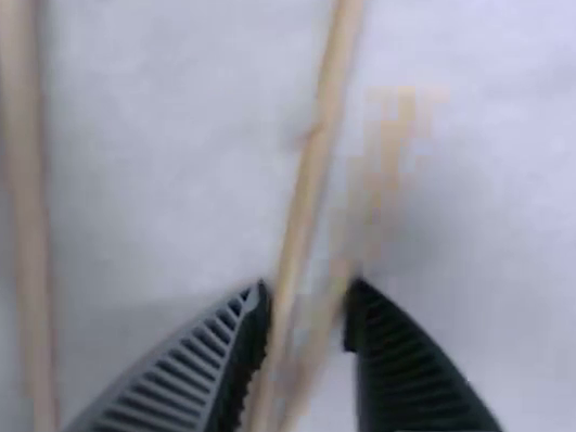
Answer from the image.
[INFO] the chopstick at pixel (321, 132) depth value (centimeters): 12.0
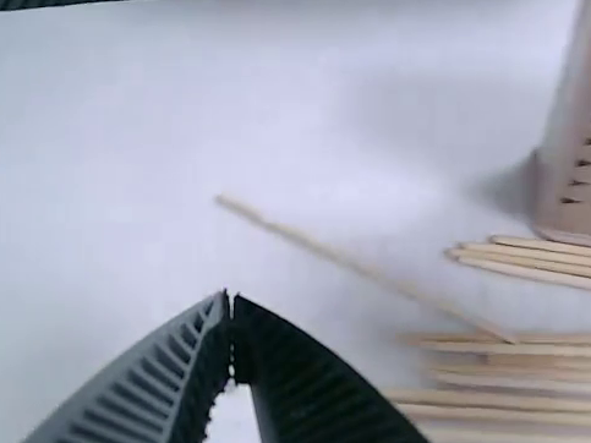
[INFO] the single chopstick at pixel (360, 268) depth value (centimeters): 29.6
